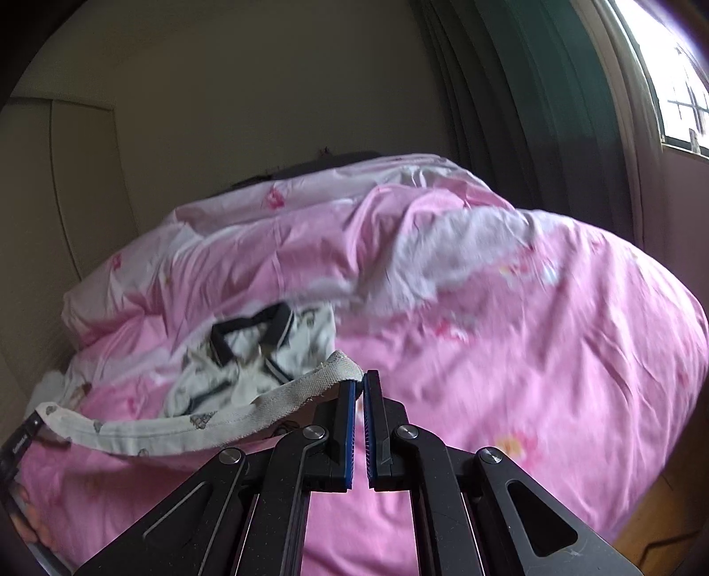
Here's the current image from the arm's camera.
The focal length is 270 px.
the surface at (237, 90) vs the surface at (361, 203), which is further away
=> The surface at (237, 90)
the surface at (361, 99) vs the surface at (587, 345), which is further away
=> The surface at (361, 99)
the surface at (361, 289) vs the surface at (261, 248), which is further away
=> The surface at (261, 248)
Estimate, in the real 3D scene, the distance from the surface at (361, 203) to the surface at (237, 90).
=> 217 cm
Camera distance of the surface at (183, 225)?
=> 66 cm
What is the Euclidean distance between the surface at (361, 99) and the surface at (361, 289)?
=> 221 cm
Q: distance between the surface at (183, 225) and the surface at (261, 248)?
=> 34 cm
